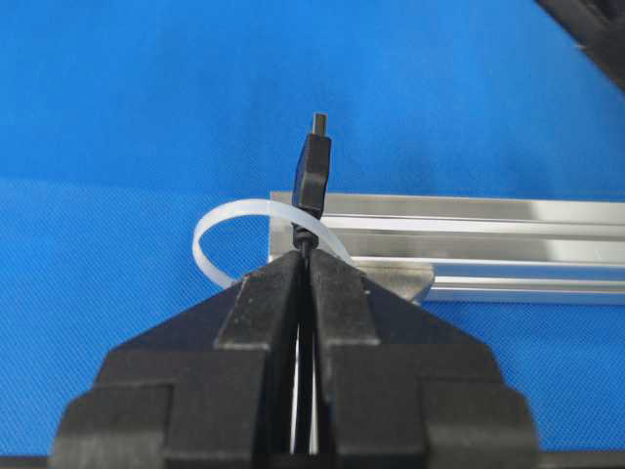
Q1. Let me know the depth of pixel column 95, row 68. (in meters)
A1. 0.297 metres

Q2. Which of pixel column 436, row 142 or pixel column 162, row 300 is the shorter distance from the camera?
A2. pixel column 162, row 300

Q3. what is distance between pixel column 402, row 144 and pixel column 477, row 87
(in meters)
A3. 0.056 metres

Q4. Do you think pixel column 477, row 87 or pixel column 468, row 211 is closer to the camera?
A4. pixel column 468, row 211

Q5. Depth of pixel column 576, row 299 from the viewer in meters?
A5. 0.232 metres

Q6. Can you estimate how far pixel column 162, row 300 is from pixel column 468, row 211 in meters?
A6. 0.114 metres

